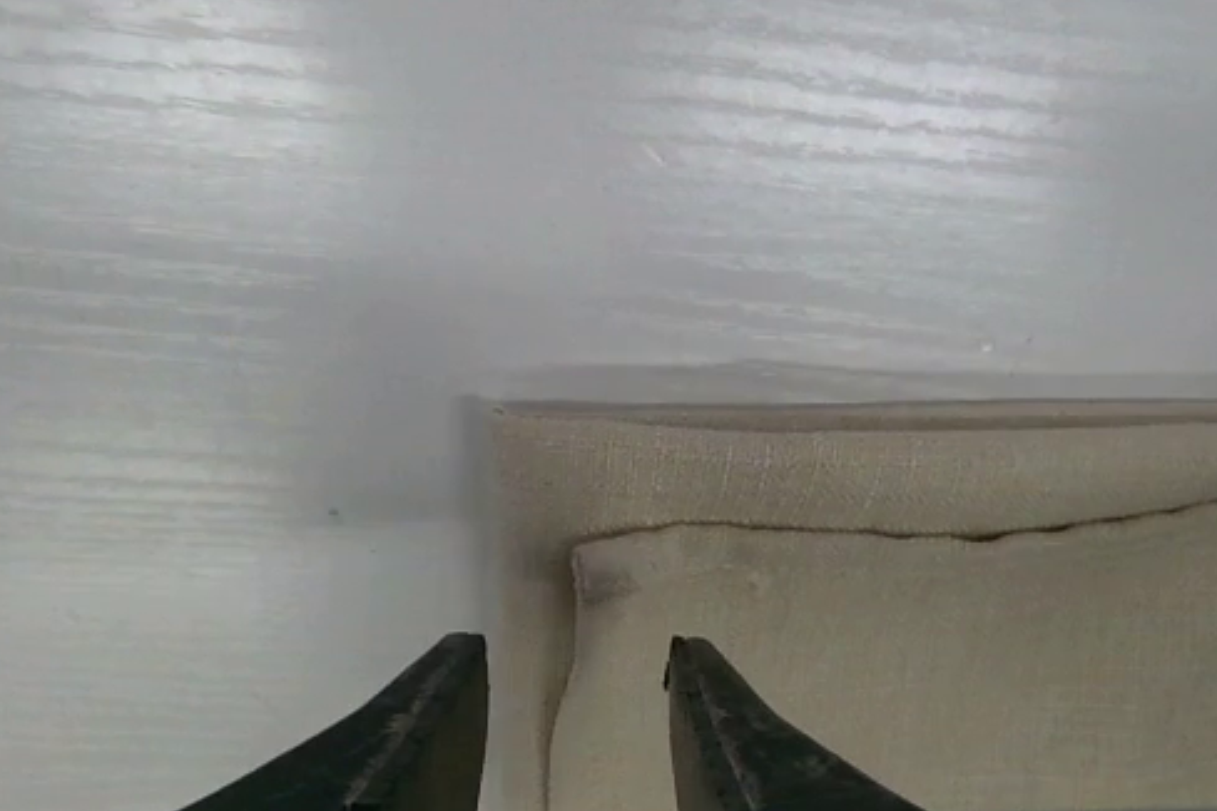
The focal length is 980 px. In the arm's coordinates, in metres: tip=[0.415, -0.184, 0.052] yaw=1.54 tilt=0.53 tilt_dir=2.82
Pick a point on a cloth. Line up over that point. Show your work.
Cloth: pixel (1146, 648)
Where the gripper would land: (553, 573)
Offset right in the image ≈ 0.128 m
Offset up in the image ≈ -0.028 m
Image right, in the arm's axes = (cos(yaw), sin(yaw)) = (cos(1.54), sin(1.54)) = (0.031, 1.000)
Image up, in the arm's axes = (-sin(yaw), cos(yaw)) = (-1.000, 0.031)
Move = offset right × image right + offset up × image up = 0.128 × (0.031, 1.000) + (-0.028) × (-1.000, 0.031) = (0.032, 0.127) m
New position = tip + move = (0.415, -0.184) + (0.032, 0.127) = (0.447, -0.057) m
Length of the move = √(0.032² + 0.127²) = 0.131 m
Lined up before the move (within 0.02 m)? 0.131 ≥ 0.02, so no
